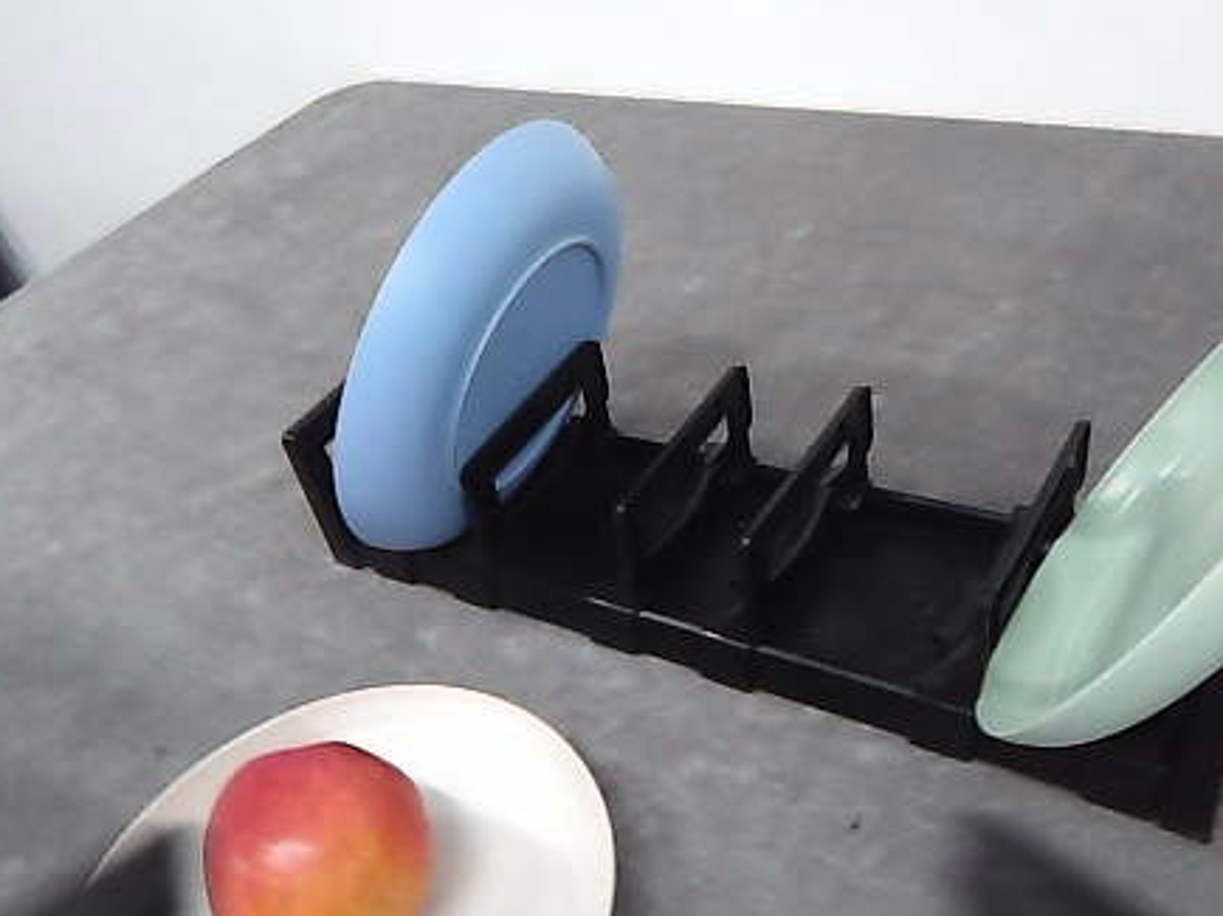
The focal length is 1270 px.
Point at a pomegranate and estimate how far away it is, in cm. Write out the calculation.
Position in the image: (317, 858)
Endpoints: (204, 863), (432, 863)
Apparent span = 432 - 204 = 228 px
Physical span ≈ 7.5 cm
Depth = focal length * physical span / apparent span = 1270 * 7.5 / 228 = 41.8 cm
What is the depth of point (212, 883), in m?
0.423
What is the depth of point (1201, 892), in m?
0.408
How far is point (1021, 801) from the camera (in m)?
0.447
